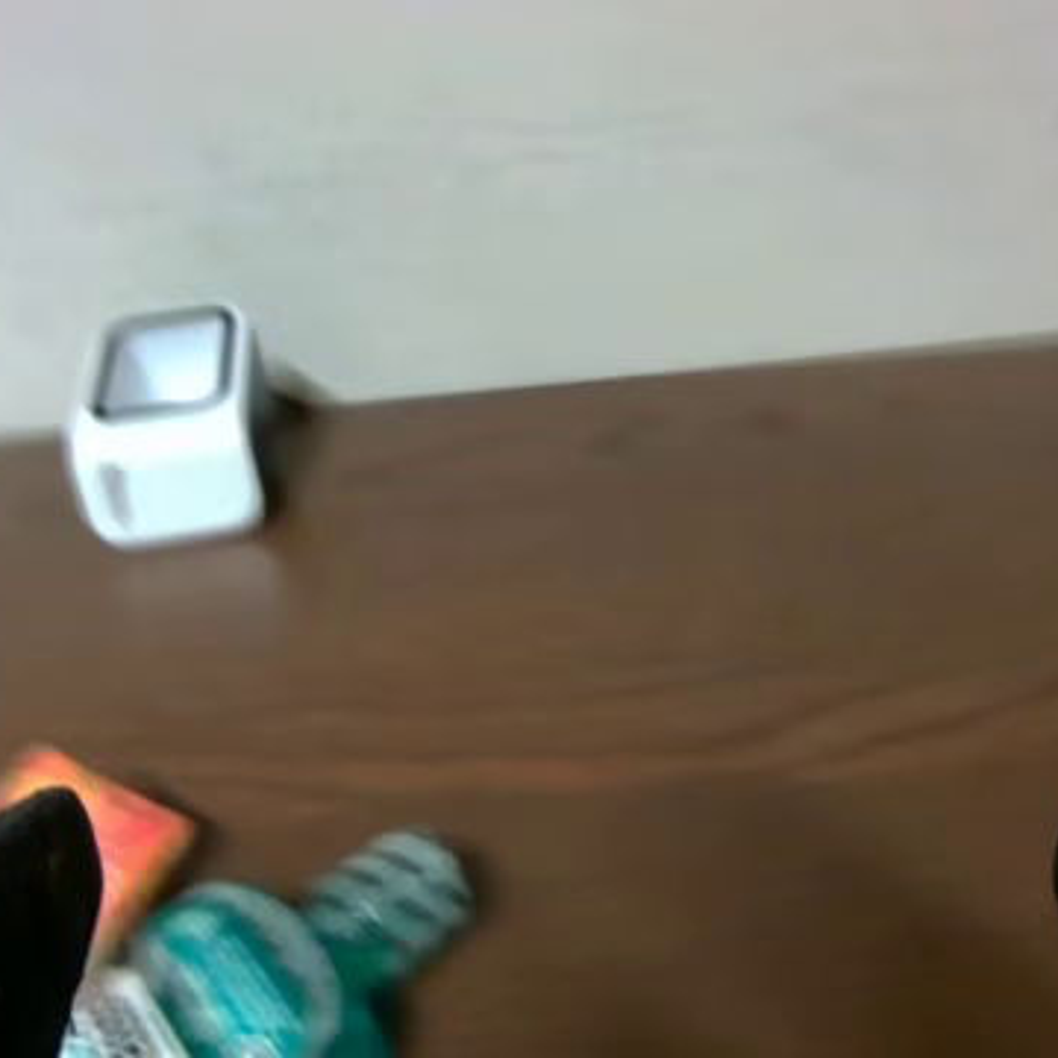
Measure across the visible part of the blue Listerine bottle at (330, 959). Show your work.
Real size ≈ 7.7 cm
Opposite edges: (160, 1007), (463, 923)
Apparent size = √((463 - 160)² + (1007 - 923)²) = 314 px
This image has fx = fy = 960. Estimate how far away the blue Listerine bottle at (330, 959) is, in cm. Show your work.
Distance from the camera = focal length · real size / apparent size = 960 · 7.7 / 314 = 23.5 cm
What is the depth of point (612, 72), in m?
0.507
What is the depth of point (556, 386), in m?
0.599
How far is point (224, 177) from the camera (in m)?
0.541
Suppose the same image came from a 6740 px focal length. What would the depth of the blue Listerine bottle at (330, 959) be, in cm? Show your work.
Distance from the camera = focal length · real size / apparent size = 6740 · 7.7 / 314 = 165.3 cm
